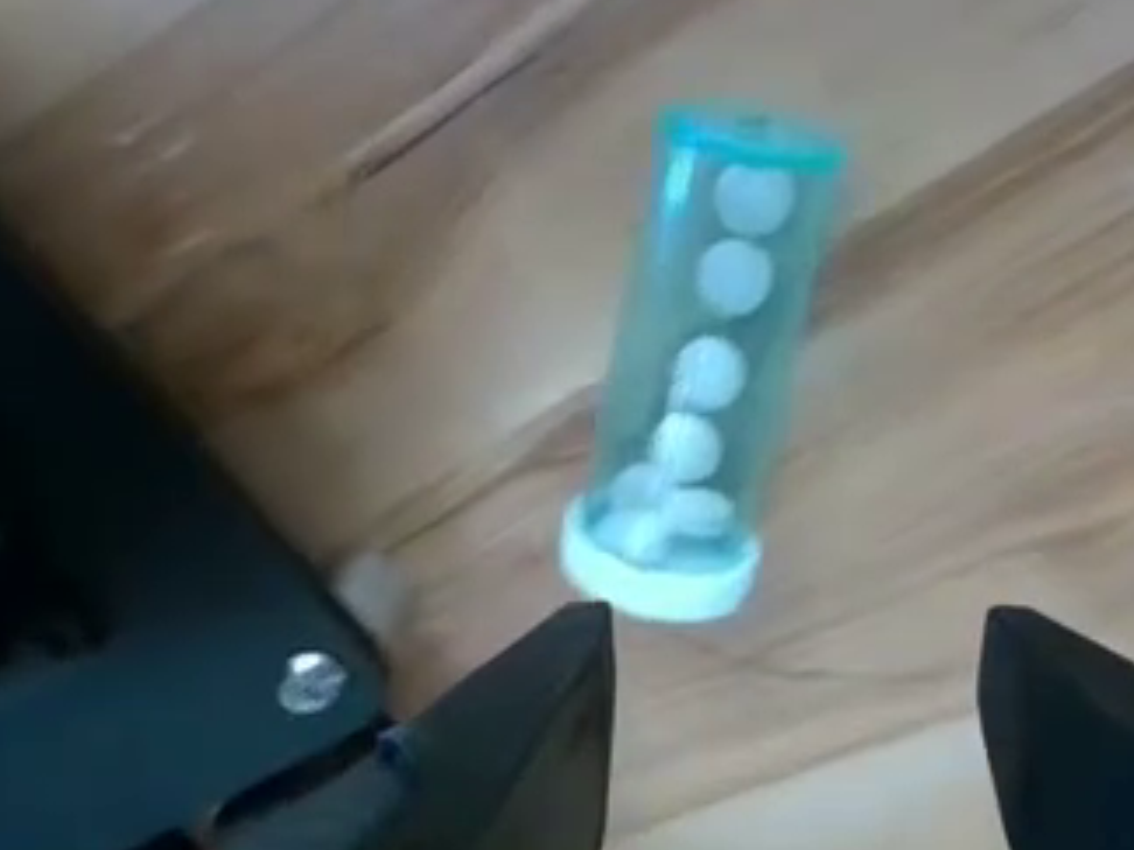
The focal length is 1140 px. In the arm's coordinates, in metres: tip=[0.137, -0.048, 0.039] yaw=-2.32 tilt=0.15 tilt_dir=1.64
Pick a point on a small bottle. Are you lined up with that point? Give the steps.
Small bottle: at (656, 536)
Going straight down, the gripper lands at: (827, 412)
Gap right in the picture ~ -0.023 m
Gap up in the picture ~ -0.012 m
Picture right, in the arm's axes = (cos(yaw), sin(yaw)) = (cos(-2.32), sin(-2.32)) = (-0.681, -0.732)
Picture up, in the arm's axes = (-sin(yaw), cos(yaw)) = (0.732, -0.681)
Move = gap right * picture right + gap up * picture up = -0.023 * (-0.681, -0.732) + (-0.012) * (0.732, -0.681) = (0.007, 0.025) m
Goal = tip + move = (0.137, -0.048) + (0.007, 0.025) = (0.144, -0.023) m
Distance to move = sqrt(0.007**2 + 0.025**2) = 0.026 m
Lined up (within 0.02 m)? 0.026 >= 0.02, so no
